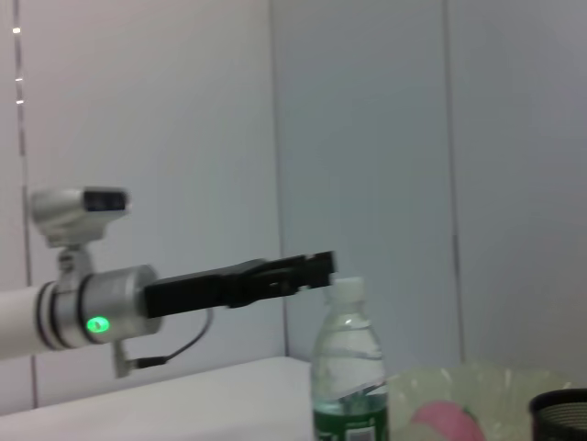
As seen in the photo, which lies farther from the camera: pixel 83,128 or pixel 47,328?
pixel 83,128

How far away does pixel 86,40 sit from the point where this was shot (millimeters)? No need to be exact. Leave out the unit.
819

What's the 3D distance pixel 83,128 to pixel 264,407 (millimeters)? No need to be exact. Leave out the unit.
471

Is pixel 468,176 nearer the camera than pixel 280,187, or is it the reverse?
pixel 468,176

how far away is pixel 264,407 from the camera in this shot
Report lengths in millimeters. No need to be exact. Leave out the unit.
709

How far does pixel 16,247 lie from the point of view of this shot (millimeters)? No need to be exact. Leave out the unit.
764

